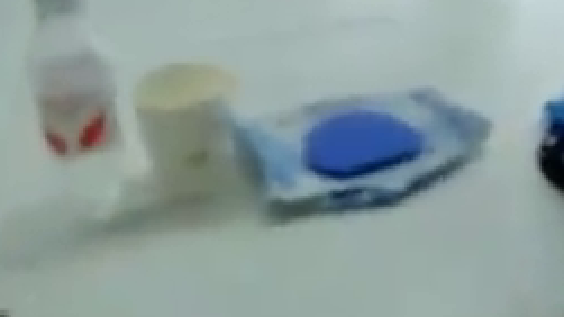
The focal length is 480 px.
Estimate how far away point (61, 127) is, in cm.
32.5
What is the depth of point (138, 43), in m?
0.592
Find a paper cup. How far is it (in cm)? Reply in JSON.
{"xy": [180, 100], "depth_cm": 31.1}
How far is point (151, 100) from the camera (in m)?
0.309
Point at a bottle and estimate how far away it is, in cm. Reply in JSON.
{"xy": [70, 75], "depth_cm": 29.7}
